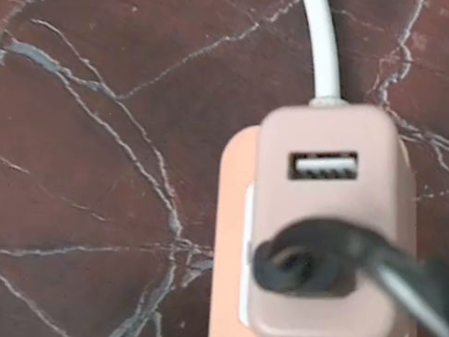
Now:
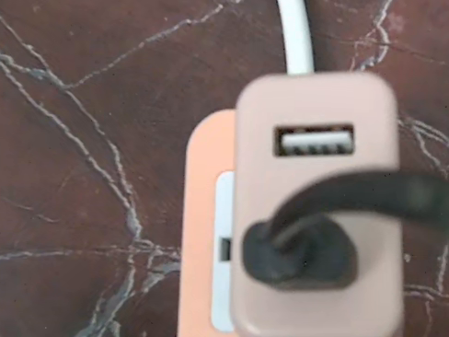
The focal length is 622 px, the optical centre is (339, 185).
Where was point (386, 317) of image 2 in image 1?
[383, 324]
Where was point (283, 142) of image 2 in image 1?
[297, 165]
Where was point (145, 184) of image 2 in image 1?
[186, 188]
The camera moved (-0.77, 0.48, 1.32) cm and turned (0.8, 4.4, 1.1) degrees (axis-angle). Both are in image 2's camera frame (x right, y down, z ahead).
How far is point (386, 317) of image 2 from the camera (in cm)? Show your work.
Match in image 1: (383, 324)
Lens distortion: small, but non-square pixels can throw off triangulation
Depth by eye ≈ 8.9 cm
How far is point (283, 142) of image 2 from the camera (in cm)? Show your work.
Match in image 1: (297, 165)
Lens distortion: small
With the camera's turn undone = (297, 165) rotated by (-0.8, -4.4, -1.1) degrees = (248, 175)
Shift in x = 248 - 283 = -35 px
Pixels from centre = 248 - 339 = -91 px
Depth = (focal length · move right - pixels from centre · move ahead) / shift = (622 · (-0.77) - (-91) · 1.32) / (-35) = (-478.94 - (-120.12)) / (-35) = -358.82 / (-35) = 10.3 cm
